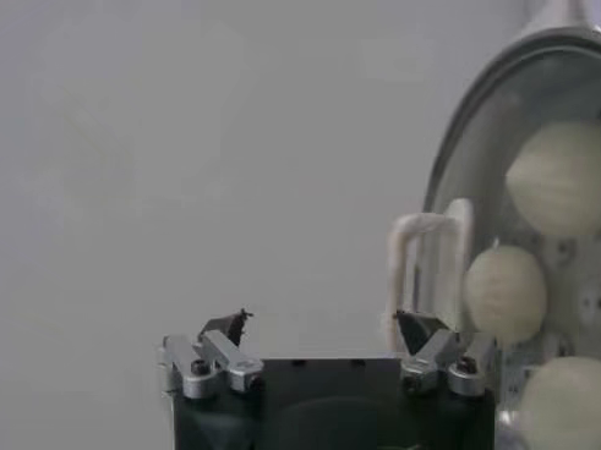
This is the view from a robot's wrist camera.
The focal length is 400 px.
> What's the distance to pixel <105, 428> from the camera position?
48.7 cm
> Let me know the depth of pixel <290, 54>.
53.9 cm
> Please tell me whether pixel <567, 336> or pixel <302, 334> is farther from the camera.
pixel <302, 334>
> What's the range from the camera to pixel <3, 232>?
48.3 cm
> What's the spatial distance between pixel <3, 232> and pixel <38, 367>?
16.8 cm
> So how far away from us is pixel <381, 84> in this picture?
54.4 cm
> How far away does pixel <38, 367> sit from the point where this was shot?
48.2 cm
> Could you tell me how far apart pixel <290, 54> and pixel <105, 428> really are?
53.0 cm
